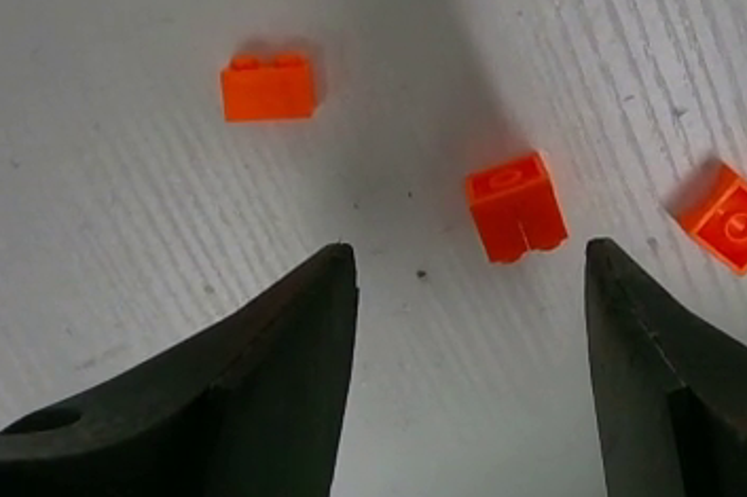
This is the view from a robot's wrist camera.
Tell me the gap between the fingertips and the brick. 1.4 cm
